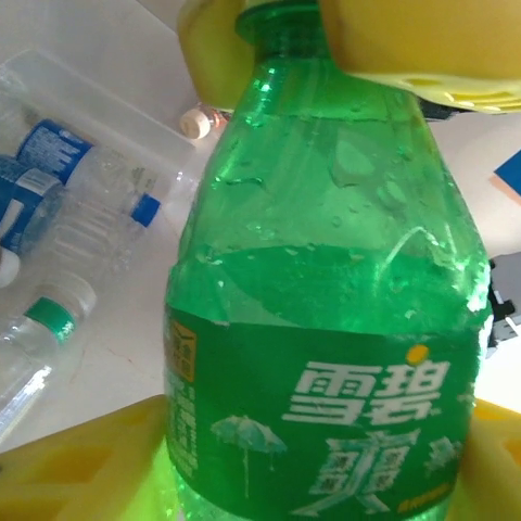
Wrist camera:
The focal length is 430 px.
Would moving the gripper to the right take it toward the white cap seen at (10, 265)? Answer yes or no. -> No.
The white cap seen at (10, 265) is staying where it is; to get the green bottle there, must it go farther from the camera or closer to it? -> Farther.
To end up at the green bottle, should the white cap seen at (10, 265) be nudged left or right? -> Right.
